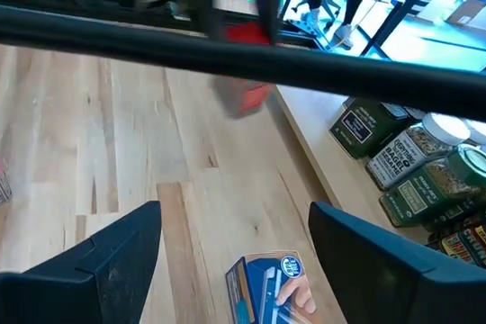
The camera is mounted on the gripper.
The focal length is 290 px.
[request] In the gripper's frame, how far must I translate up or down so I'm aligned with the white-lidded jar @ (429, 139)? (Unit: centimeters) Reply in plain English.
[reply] It's 3.1cm down.
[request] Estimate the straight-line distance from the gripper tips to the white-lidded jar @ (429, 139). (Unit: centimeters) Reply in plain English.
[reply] It measures 31.4cm.
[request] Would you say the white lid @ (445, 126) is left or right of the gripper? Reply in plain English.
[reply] For the white lid @ (445, 126), it's right.
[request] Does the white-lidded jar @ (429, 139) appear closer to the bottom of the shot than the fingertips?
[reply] No.
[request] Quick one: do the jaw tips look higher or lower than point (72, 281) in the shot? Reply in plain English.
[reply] The jaw tips are higher in the shot.
